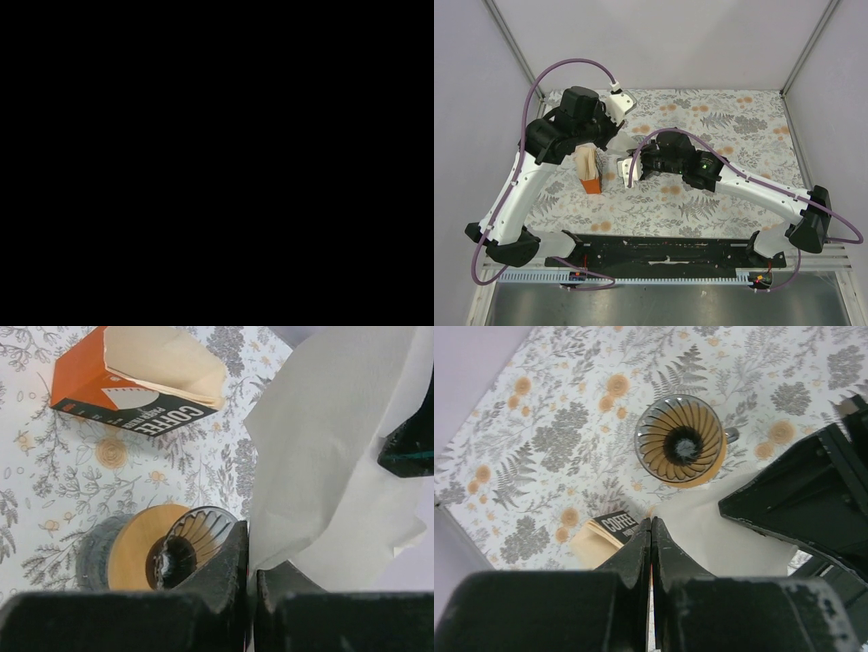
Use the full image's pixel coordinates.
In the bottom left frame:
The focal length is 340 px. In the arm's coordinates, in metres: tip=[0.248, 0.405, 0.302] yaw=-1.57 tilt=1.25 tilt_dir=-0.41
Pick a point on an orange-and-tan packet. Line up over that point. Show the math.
Orange-and-tan packet: pixel (141, 374)
Going straight down, the gripper lands at: (23, 540)
Offset right in the picture ≈ 0.046 m
Offset up in the picture ≈ 0.151 m
Picture right, in the arm's axes = (cos(yaw), sin(yaw)) = (cos(-1.57), sin(-1.57)) = (0.001, -1.000)
Picture up, in the arm's axes = (-sin(yaw), cos(yaw)) = (1.000, 0.001)
Move = offset right × picture right + offset up × picture up = 0.046 × (0.001, -1.000) + 0.151 × (1.000, 0.001) = (0.151, -0.046) m
New position = tip + move = (0.248, 0.405) + (0.151, -0.046) = (0.399, 0.359) m
Distance to move = √(0.151² + (-0.046)²) = 0.158 m
Lined up before moving (within 0.02 m)? 0.158 ≥ 0.02, so no
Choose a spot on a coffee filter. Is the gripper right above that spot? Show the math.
Coffee filter: pixel (332, 454)
Going straight down, the gripper lands at: (23, 540)
Offset right in the picture ≈ -0.024 m (measured parallel to the ground, though from here the point appears right of the landing spot)
Offset up in the picture ≈ 0.019 m
Picture right, in the arm's axes = (cos(yaw), sin(yaw)) = (cos(-1.57), sin(-1.57)) = (0.001, -1.000)
Picture up, in the arm's axes = (-sin(yaw), cos(yaw)) = (1.000, 0.001)
Move = offset right × picture right + offset up × picture up = -0.024 × (0.001, -1.000) + 0.019 × (1.000, 0.001) = (0.019, 0.024) m
New position = tip + move = (0.248, 0.405) + (0.019, 0.024) = (0.267, 0.429) m
Distance to move = √(0.019² + 0.024²) = 0.031 m
Lined up (within 0.02 m)? 0.031 ≥ 0.02, so no
